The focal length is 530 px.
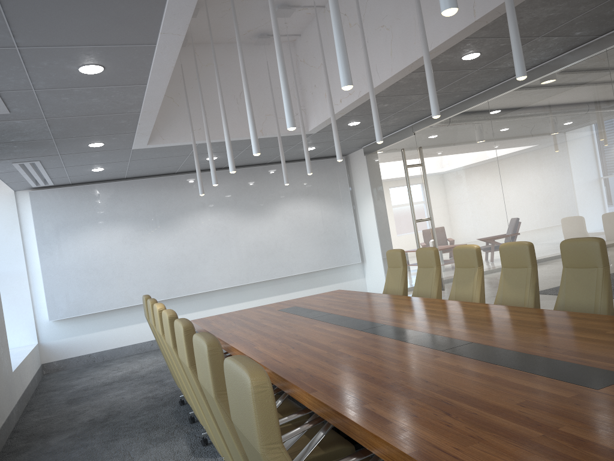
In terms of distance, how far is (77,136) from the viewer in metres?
6.74

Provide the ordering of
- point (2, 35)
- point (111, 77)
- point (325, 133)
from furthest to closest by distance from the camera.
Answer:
1. point (325, 133)
2. point (111, 77)
3. point (2, 35)

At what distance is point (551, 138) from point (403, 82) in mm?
2096

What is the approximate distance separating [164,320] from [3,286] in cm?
728

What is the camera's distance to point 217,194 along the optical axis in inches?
442

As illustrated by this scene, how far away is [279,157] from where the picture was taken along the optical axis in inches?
440

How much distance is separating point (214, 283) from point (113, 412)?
4578 mm

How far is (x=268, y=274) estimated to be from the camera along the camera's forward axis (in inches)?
453

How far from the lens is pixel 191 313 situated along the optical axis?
11.1 metres

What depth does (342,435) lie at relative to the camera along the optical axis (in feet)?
14.9

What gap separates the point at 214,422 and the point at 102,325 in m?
8.09

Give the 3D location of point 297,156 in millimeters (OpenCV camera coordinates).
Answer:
(-214, -1589, 11506)

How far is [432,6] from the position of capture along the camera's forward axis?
17.7 ft

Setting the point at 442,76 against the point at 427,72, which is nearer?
the point at 427,72

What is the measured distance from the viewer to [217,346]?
8.10ft

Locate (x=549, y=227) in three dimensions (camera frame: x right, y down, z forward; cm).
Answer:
(327, -4, 718)

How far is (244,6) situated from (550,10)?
3.97 metres

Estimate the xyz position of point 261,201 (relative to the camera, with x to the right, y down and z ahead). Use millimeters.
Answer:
(-996, -619, 11550)

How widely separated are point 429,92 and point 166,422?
14.6 feet

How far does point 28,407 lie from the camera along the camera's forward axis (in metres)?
7.66

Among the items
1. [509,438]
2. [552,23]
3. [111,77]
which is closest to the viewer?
[509,438]

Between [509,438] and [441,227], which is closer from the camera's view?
[509,438]

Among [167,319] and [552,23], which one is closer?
[167,319]
